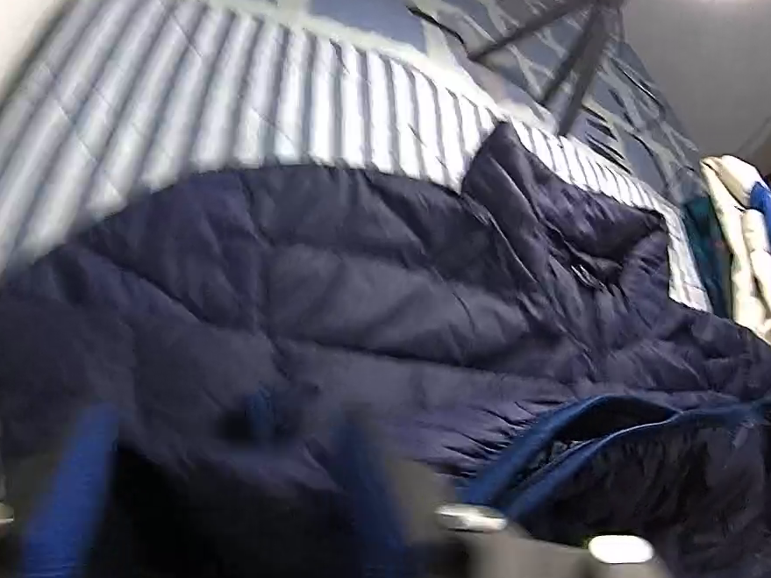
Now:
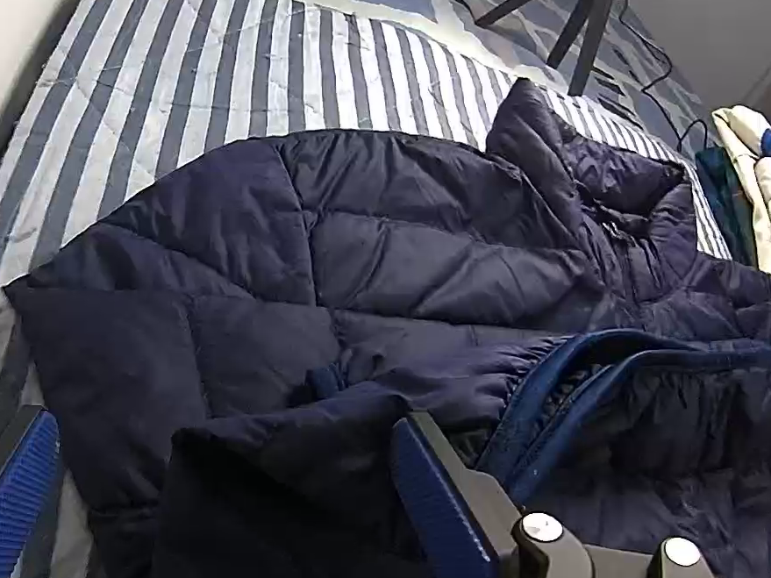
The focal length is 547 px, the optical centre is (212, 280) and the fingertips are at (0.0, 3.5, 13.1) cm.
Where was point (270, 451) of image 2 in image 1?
[187, 469]
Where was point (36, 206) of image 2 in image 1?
[0, 214]
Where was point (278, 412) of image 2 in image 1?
[208, 432]
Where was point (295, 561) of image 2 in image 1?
[207, 574]
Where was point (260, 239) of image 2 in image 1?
[212, 264]
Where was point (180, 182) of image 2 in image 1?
[143, 204]
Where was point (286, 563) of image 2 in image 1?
[199, 575]
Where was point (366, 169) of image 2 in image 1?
[329, 203]
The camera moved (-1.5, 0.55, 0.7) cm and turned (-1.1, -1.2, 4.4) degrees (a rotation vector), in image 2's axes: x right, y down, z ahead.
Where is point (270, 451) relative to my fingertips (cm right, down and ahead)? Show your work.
Match in image 1: (187, 469)
Lens distortion: small
With the camera's turn undone = (187, 469) rotated by (1.1, 1.2, -4.4) degrees = (213, 458)
Shift in x = 213 - 270 = -57 px
Pixels from centre = 213 - 212 = 1 px
Depth = (focal length * move right - pixels from centre * move ahead) / shift = (547 * (-1.5) - 1 * 0.7) / (-57) = (-820.5 - 0.7) / (-57) = -821.2 / (-57) = 14.4 cm
Right of the camera ~ 1.6 cm
Down from the camera ~ 4.7 cm
From the fingertips = (right, down, depth) - fingertips = (1.6, 4.7, 14.4) - (0.0, 3.5, 13.1) = (1.6, 1.2, 1.3) cm
Between the fingers? maybe
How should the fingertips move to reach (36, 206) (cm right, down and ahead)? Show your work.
Match in image 1: (0, 214)
Lens distortion: too large to triangulate
Estimated depth ~ 22.4 cm
Right of the camera ~ -7.5 cm
Down from the camera ~ -3.2 cm
From the fingertips = (right, down, depth) - fingertips = (-7.5, -3.2, 22.4) - (0.0, 3.5, 13.1) = (-7.5, -6.7, 9.3) cm
Between the fingers? no
